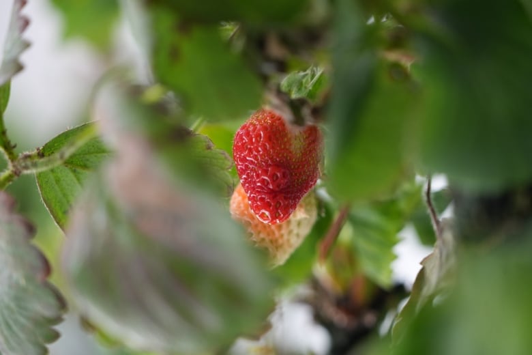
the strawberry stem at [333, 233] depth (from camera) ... 443 mm.
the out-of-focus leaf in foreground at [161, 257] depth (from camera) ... 237 mm.
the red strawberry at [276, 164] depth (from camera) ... 353 mm.
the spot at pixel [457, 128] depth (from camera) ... 234 mm.
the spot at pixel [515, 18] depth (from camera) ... 239 mm.
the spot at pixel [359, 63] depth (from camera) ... 241 mm.
